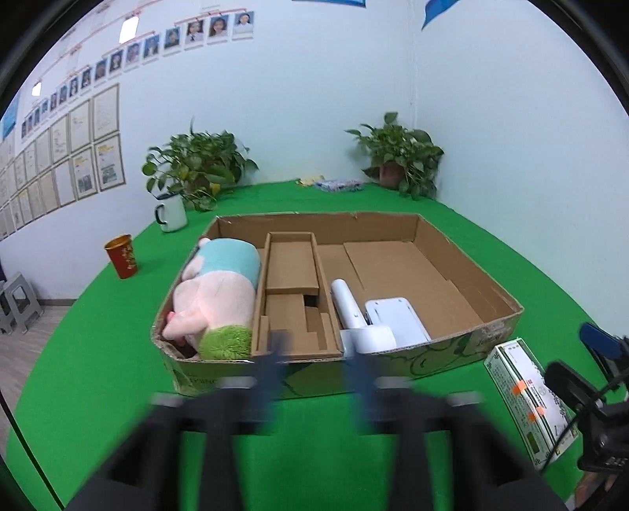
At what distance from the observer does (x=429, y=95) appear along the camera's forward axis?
2.673 feet

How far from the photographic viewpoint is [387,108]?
979 mm

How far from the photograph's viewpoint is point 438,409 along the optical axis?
0.204 ft

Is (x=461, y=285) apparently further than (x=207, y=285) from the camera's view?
Yes

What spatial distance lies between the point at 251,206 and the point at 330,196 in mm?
299

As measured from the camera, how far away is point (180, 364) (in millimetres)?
174

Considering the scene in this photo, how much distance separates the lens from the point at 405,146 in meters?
0.89

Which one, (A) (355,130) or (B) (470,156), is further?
(A) (355,130)

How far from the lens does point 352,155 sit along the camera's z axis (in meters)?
1.11

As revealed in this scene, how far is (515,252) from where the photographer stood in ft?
1.77

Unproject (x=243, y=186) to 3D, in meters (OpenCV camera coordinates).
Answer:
(-0.345, -0.404, 1.084)

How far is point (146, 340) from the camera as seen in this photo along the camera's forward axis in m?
0.28

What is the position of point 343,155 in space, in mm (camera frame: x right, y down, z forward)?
(142, -577, 1109)

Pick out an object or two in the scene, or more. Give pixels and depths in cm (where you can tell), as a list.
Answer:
- cardboard box [471, 346]: 22.4 cm
- green counter [98, 373]
- pink plush toy [212, 298]: 22.4 cm
- white mug [171, 212]: 60.2 cm
- red cup [122, 255]: 39.6 cm
- narrow cardboard divider tray [293, 291]: 31.6 cm

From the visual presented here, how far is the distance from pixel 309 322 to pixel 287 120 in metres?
1.03

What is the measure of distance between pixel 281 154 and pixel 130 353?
3.485ft

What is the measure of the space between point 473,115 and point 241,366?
3.316 feet

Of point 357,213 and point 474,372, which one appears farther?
point 357,213
